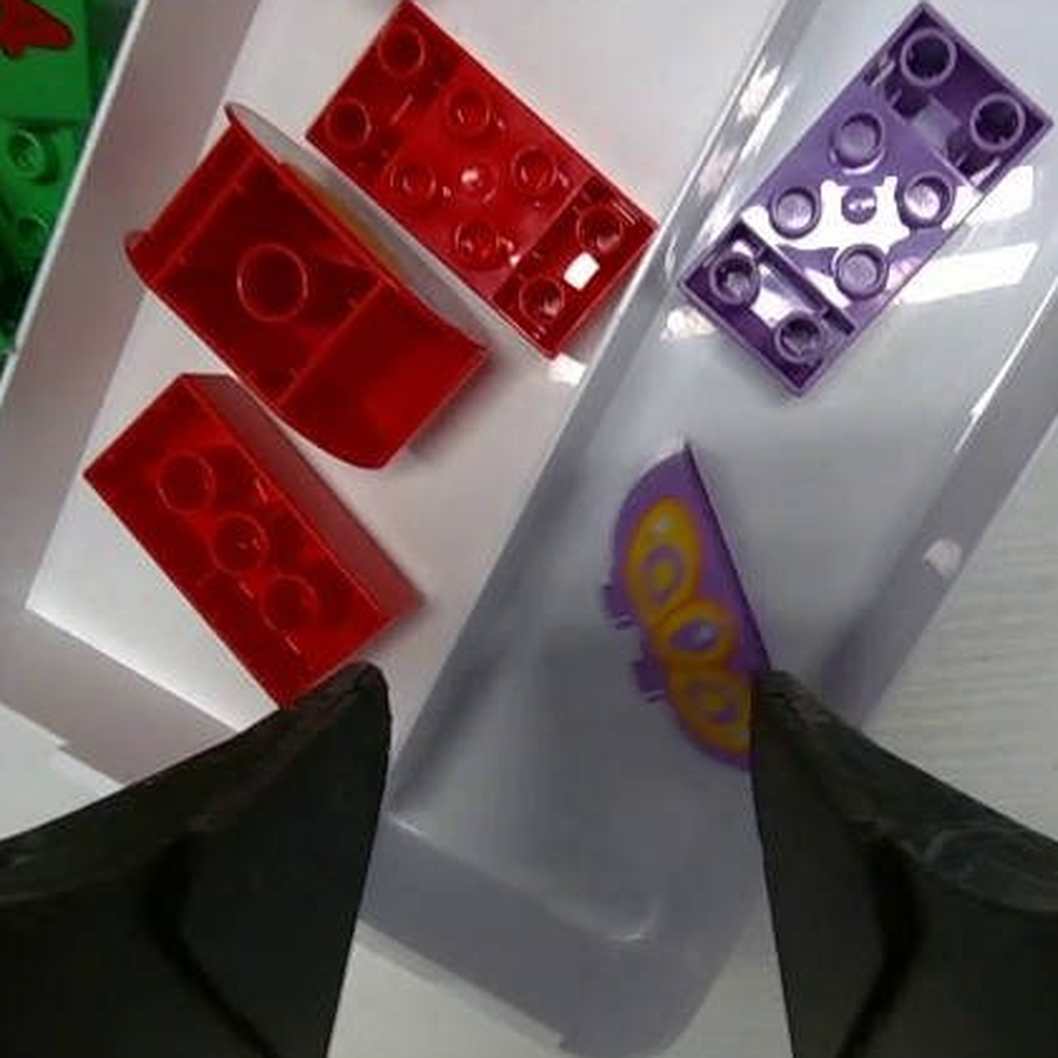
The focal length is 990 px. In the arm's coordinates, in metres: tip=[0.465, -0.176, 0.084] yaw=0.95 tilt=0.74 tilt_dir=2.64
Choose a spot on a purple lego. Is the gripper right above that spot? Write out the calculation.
Purple lego: at (930, 127)
Going straight down, the gripper lands at: (611, 611)
Error right in the image ≈ 0.059 m
Error up in the image ≈ 0.093 m
Image right, in the arm's axes = (cos(yaw), sin(yaw)) = (cos(0.95), sin(0.95)) = (0.582, 0.813)
Image up, in the arm's axes = (-sin(yaw), cos(yaw)) = (-0.813, 0.582)
Move = error right × image right + error up × image up = 0.059 × (0.582, 0.813) + 0.093 × (-0.813, 0.582) = (-0.041, 0.102) m
Goal = tip + move = (0.465, -0.176) + (-0.041, 0.102) = (0.424, -0.074) m
Length of the move = √((-0.041)² + 0.102²) = 0.110 m
Lined up (within 0.02 m)? 0.110 ≥ 0.02, so no
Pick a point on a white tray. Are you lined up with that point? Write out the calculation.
White tray: at (565, 865)
Going straight down, the gripper lands at: (611, 611)
Error right in the image ≈ -0.010 m
Error up in the image ≈ -0.061 m
Image right, in the arm's axes = (cos(yaw), sin(yaw)) = (cos(0.95), sin(0.95)) = (0.582, 0.813)
Image up, in the arm's axes = (-sin(yaw), cos(yaw)) = (-0.813, 0.582)
Move = error right × image right + error up × image up = -0.010 × (0.582, 0.813) + (-0.061) × (-0.813, 0.582) = (0.044, -0.044) m
Goal = tip + move = (0.465, -0.176) + (0.044, -0.044) = (0.509, -0.220) m
Length of the move = √(0.044² + (-0.044)²) = 0.062 m
Lined up (within 0.02 m)? 0.062 ≥ 0.02, so no
